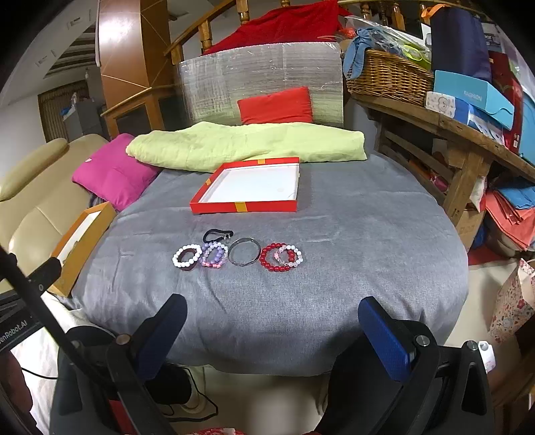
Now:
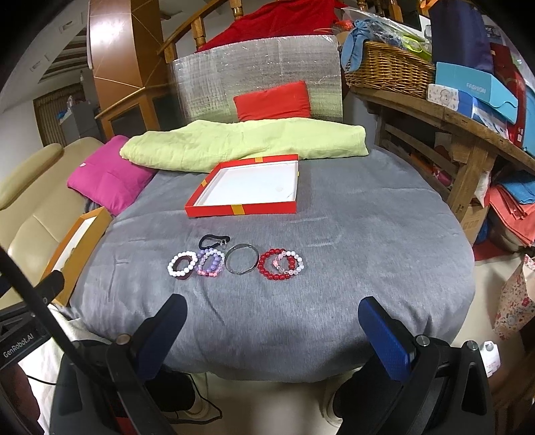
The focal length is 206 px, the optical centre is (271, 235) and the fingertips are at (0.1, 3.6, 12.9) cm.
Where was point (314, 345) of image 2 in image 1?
[311, 334]
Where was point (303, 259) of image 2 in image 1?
[302, 253]
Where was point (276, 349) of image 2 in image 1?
[275, 338]
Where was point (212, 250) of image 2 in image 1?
[216, 243]
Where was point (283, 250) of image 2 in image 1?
[283, 244]
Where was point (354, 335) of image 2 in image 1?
[350, 325]
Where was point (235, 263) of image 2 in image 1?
[238, 255]
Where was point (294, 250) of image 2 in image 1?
[294, 244]
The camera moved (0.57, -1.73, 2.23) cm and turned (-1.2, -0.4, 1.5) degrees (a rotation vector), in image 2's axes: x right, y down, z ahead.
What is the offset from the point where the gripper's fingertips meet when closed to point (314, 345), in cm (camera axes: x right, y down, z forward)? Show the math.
Match in image 1: (311, 334)
Lens distortion: too large to triangulate
Depth: about 27.7 cm
Right of the camera: about 6.5 cm
Down from the camera: about 16.8 cm
From the fingertips = (right, down, depth) - fingertips = (6.5, 16.8, 27.7) - (0.1, 3.6, 12.9) = (6.4, 13.2, 14.8) cm
Between the fingers? no
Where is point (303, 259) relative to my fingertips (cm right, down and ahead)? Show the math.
Match in image 1: (302, 253)
Lens distortion: small
Without the rotation = (302, 253) rotated by (1.2, 0.4, -1.5) degrees = (304, 248)
Parallax in y = 248 - 259 = -11 px
Pixels from centre = 248 - 235 = 13 px
Depth = (focal length * move down - pixels from centre * move ahead) / parallax = (206 * (-1.73) - 13 * 2.23) / (-11) = (-356.38 - 28.99) / (-11) = -385.37 / (-11) = 35.0 cm
Right of the camera = (x - centre x) * depth / focal length = (303 - 271) * 35.0 / 206 = 5.4 cm
Down from the camera = (y - centre y) * depth / focal length = (259 - 235) * 35.0 / 206 = 4.1 cm
From the fingertips = (right, down, depth) - fingertips = (5.4, 4.1, 35.0) - (0.1, 3.6, 12.9) = (5.3, 0.5, 22.1) cm
Between the fingers? no
